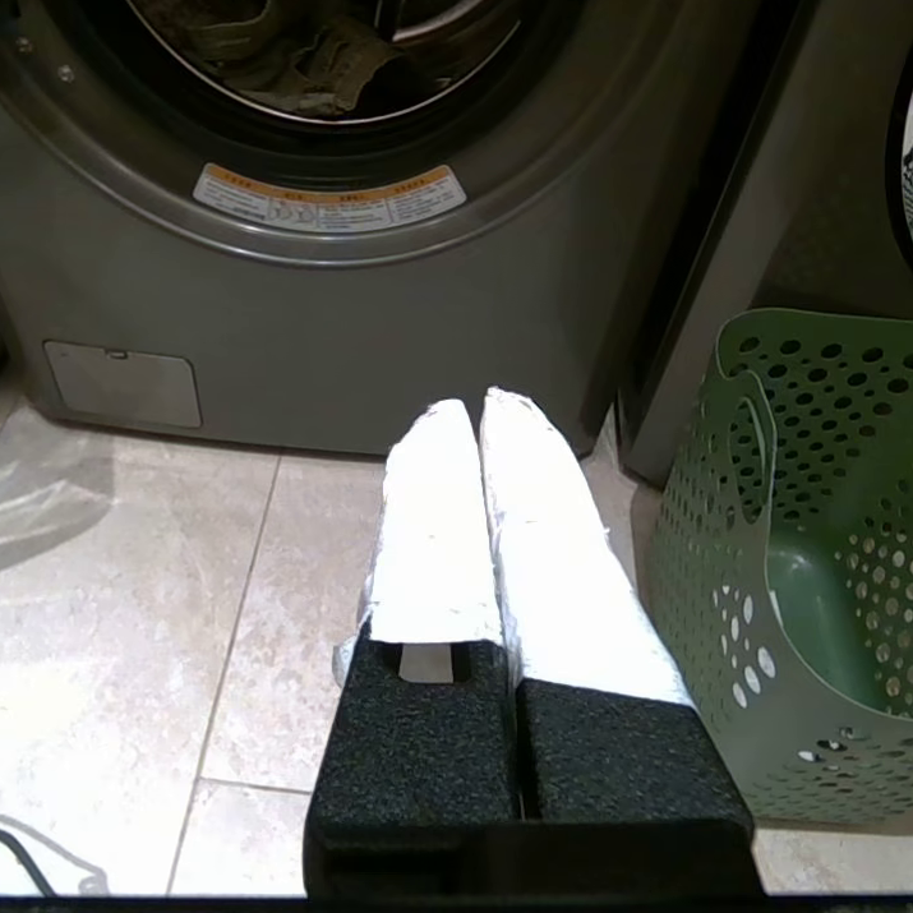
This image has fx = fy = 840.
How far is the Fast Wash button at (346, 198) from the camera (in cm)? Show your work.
Real span ≈ 23.6 cm
Endpoints: (194, 198), (466, 199)
Apparent span = √((466 - 194)² + (199 - 198)²) = 272 px
Depth = focal length · real span / apparent span = 840 · 23.6 / 272 = 72.9 cm
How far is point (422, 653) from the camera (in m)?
0.085
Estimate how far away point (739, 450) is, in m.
0.650
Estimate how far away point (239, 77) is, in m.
0.675
